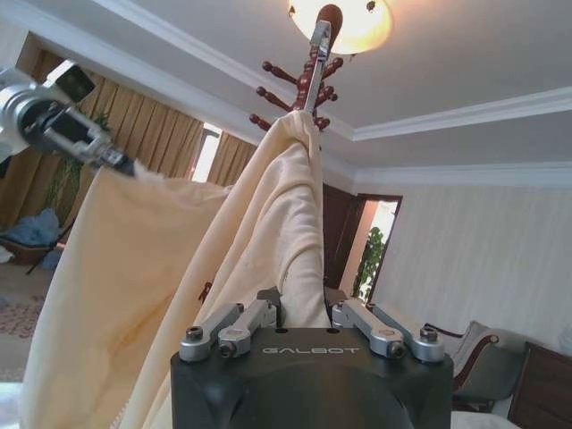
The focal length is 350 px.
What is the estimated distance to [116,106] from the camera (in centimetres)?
444.7

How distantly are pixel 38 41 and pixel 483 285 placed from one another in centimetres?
535.7

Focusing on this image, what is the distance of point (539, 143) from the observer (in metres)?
2.956

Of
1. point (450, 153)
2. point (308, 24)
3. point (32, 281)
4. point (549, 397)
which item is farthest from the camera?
point (450, 153)

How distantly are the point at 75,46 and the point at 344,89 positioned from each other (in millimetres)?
2914

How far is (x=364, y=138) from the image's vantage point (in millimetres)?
4206

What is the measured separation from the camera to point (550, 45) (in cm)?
206.0

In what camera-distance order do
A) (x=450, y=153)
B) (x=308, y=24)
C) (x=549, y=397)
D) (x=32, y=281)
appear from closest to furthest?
(x=308, y=24) < (x=549, y=397) < (x=32, y=281) < (x=450, y=153)

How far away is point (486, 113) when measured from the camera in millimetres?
2877

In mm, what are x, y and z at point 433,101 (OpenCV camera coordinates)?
(1361, -1038, 3114)

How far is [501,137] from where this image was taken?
120.25 inches

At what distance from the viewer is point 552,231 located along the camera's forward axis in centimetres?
311.1

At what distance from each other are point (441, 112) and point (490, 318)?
2.028 m

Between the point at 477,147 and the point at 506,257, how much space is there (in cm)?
112.0

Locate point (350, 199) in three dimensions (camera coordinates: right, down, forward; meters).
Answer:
(1.076, -0.272, 5.484)

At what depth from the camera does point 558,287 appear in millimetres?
2951

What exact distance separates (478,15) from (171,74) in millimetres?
3316

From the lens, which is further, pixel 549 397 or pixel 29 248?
pixel 29 248

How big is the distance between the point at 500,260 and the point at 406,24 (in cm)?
244.1

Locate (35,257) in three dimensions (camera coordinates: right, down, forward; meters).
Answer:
(-2.333, 0.386, 3.274)

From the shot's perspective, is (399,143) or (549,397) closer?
(549,397)

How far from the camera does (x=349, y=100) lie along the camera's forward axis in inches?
143.88
